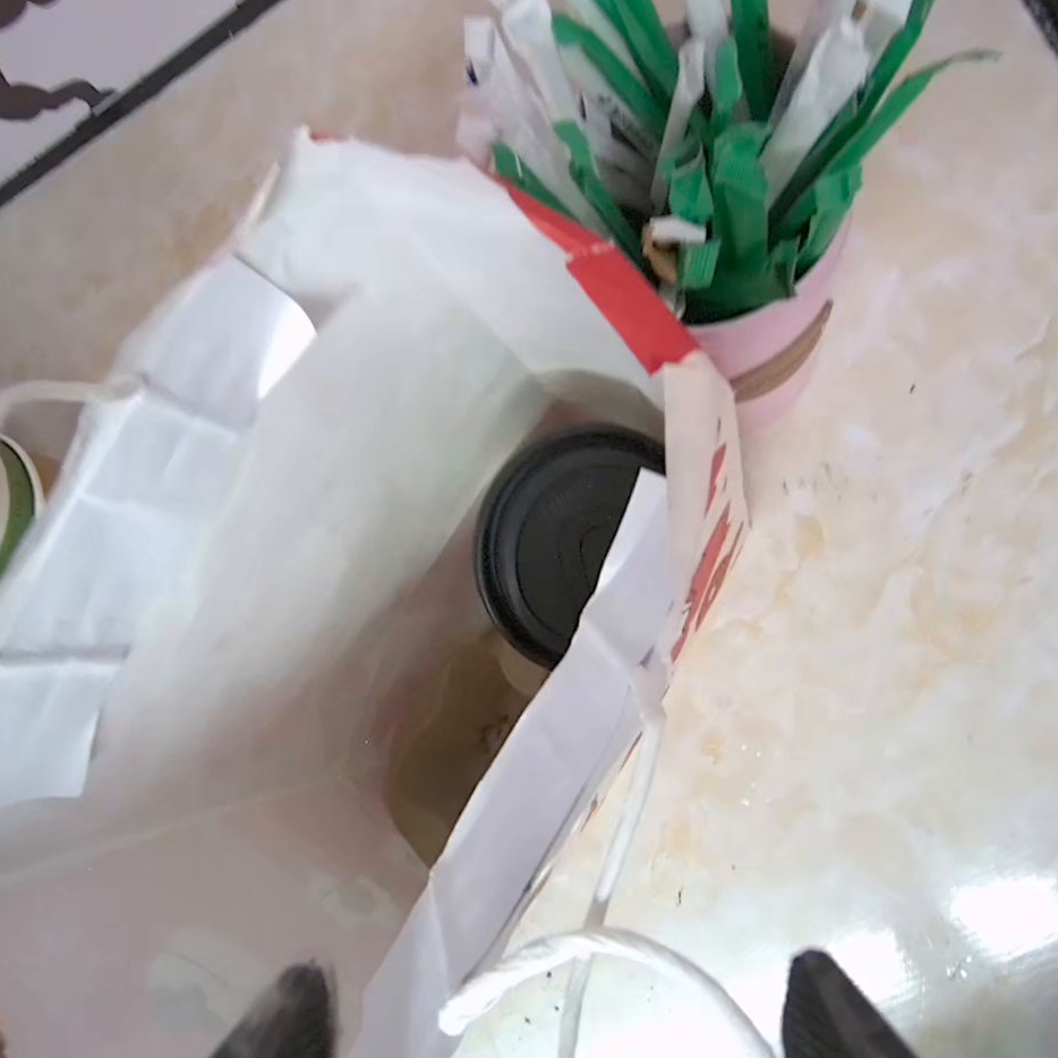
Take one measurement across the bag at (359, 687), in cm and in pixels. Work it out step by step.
True span: about 14.9 cm
Opposite edges: (45, 512), (584, 813)
Apparent span = sqrt((584 - 45)^2 + (813 - 512)^2) = 617 px
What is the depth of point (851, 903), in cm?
36.9
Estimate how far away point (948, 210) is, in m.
0.383
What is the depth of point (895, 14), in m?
0.188
